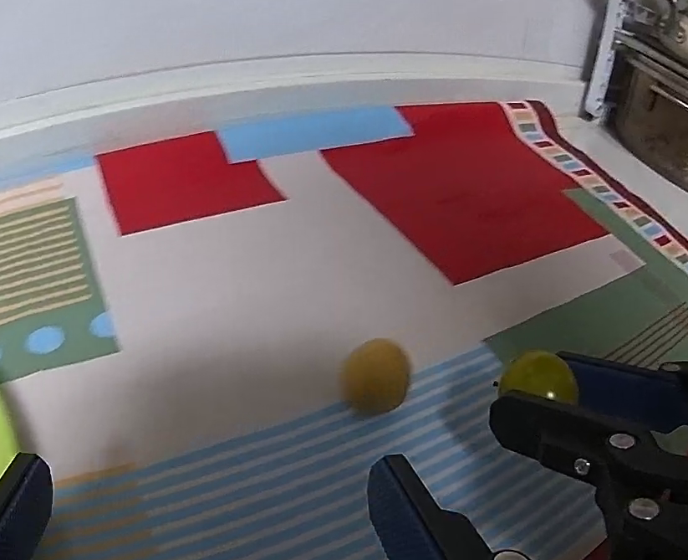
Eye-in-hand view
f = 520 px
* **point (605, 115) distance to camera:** 57.7 cm
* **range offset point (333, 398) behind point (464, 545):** 12.3 cm
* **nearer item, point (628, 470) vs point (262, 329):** Point (628, 470)
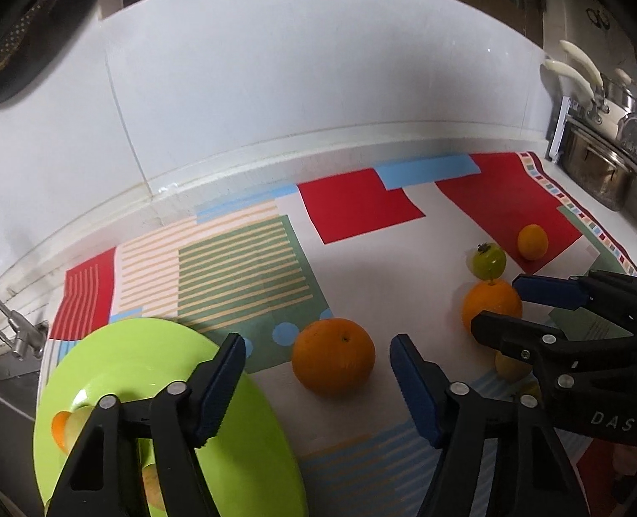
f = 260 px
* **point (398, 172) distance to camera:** 26.7 cm
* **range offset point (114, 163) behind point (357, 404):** 6.1 cm
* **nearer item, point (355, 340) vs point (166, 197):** Point (355, 340)
